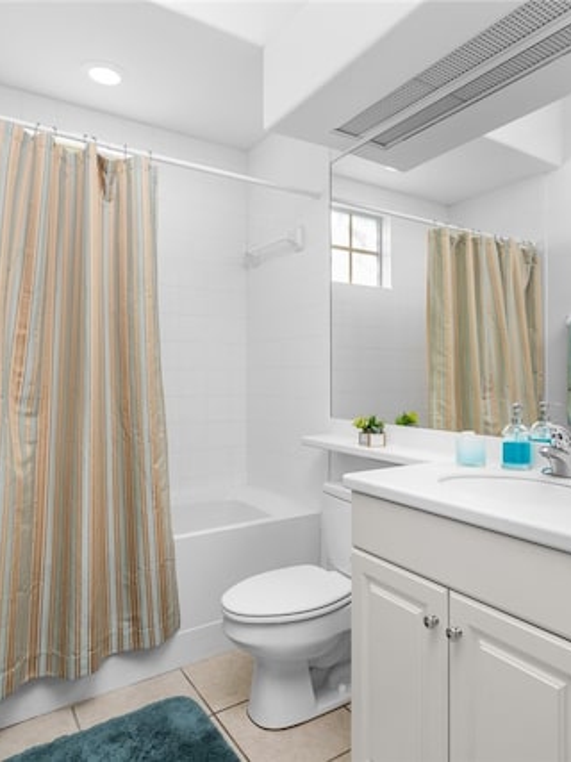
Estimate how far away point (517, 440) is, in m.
1.44
